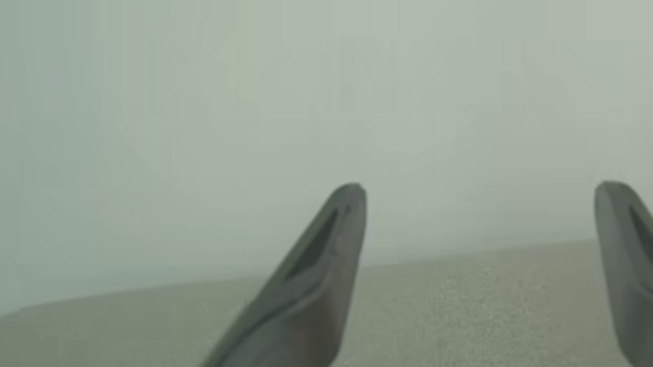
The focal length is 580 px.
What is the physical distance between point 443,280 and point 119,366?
0.21 m

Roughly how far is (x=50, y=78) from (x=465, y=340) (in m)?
0.44

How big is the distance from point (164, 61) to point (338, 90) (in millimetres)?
154

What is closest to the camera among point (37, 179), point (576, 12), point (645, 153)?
point (576, 12)

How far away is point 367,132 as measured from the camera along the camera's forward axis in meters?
0.57

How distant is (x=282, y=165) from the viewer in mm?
585

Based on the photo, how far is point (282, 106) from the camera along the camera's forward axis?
566mm

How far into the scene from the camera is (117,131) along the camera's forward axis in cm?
58.5

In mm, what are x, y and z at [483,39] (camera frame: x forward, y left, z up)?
(529, -149, 140)

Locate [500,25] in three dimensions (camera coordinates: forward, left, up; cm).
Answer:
(52.3, -16.4, 15.3)

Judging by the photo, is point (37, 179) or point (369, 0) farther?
point (37, 179)

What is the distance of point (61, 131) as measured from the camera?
23.15 inches

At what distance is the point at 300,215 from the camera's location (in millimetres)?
600

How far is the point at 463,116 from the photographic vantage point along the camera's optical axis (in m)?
0.56

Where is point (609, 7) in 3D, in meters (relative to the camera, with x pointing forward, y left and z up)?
(0.509, -0.272, 0.174)

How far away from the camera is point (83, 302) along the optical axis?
47.4 cm

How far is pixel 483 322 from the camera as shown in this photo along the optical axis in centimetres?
34.8

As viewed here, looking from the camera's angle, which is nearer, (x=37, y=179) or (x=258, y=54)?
(x=258, y=54)

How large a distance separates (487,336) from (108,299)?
28.8 centimetres

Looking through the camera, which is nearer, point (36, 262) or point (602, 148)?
point (602, 148)

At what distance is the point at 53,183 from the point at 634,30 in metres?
0.58

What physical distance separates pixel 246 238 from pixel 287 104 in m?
0.15

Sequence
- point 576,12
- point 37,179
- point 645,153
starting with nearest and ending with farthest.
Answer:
point 576,12 → point 645,153 → point 37,179
